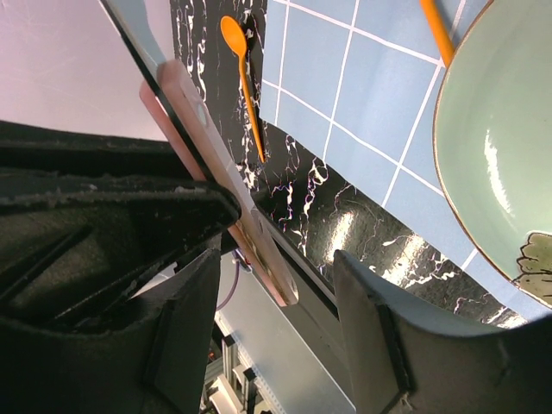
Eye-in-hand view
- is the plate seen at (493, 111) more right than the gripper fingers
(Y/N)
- Y
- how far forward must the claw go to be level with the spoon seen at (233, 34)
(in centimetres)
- 32.4 centimetres
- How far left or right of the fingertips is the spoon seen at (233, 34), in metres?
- left 0.050 metres
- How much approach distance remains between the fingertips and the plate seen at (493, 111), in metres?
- 0.087 metres
